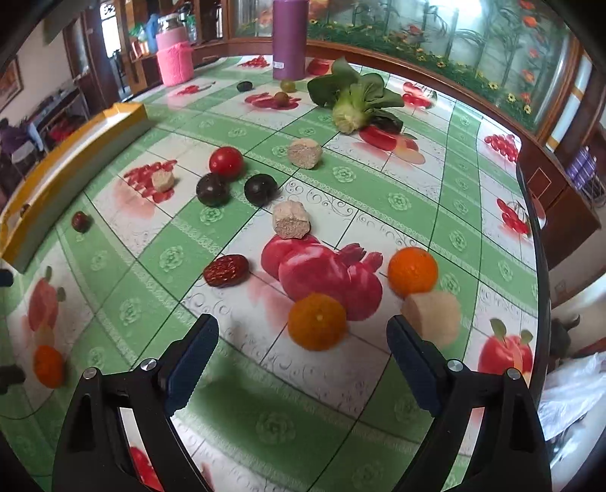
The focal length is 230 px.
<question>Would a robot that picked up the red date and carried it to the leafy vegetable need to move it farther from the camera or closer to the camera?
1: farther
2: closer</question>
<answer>1</answer>
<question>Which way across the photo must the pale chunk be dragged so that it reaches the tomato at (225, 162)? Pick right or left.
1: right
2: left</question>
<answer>2</answer>
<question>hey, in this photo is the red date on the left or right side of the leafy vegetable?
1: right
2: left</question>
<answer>2</answer>
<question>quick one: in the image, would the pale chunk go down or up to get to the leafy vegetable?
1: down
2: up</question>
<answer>2</answer>
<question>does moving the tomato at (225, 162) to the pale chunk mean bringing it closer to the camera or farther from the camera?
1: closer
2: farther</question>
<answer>1</answer>
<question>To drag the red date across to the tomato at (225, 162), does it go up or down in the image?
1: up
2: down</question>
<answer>1</answer>
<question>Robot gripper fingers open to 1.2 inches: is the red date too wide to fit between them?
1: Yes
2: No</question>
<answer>2</answer>
